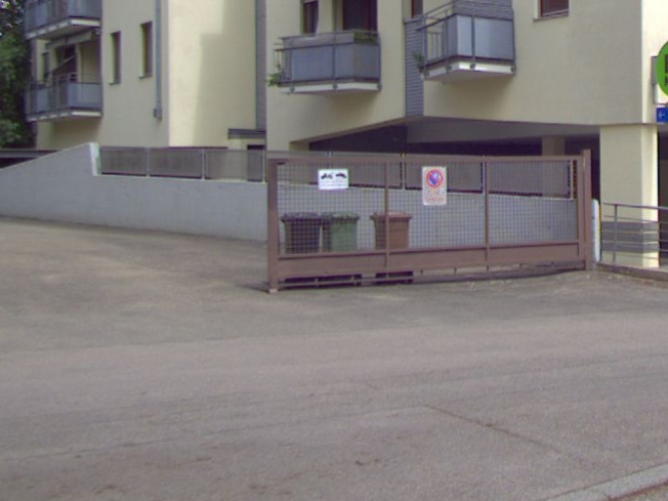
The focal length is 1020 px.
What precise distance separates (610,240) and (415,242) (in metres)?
3.67

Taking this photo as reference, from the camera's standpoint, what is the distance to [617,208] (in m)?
17.4

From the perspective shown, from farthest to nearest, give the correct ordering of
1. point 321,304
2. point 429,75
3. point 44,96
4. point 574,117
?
point 44,96
point 429,75
point 574,117
point 321,304

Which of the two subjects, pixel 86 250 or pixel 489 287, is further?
pixel 86 250

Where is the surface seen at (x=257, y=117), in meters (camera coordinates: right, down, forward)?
(-2.19, -3.77, 30.40)

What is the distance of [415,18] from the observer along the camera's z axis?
22.0 meters

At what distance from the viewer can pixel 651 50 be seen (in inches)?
654

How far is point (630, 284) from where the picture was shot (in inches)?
523

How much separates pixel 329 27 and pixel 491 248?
40.7 ft

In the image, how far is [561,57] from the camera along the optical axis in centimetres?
1814

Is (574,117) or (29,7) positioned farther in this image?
(29,7)

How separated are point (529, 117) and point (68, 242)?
8.48 metres

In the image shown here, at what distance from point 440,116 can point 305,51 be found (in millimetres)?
3594

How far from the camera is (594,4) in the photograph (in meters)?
17.4

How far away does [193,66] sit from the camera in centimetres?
2931

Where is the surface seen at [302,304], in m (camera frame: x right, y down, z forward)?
(-0.32, 0.58, 11.77)

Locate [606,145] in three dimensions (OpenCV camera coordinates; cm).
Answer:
(481, -176, 1750)

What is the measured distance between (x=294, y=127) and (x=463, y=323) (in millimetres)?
16620

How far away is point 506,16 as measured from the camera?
18966 millimetres

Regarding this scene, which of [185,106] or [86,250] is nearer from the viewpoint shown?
[86,250]

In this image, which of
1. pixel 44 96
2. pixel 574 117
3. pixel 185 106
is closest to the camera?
pixel 574 117

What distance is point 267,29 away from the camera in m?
27.4

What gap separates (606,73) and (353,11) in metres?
9.35
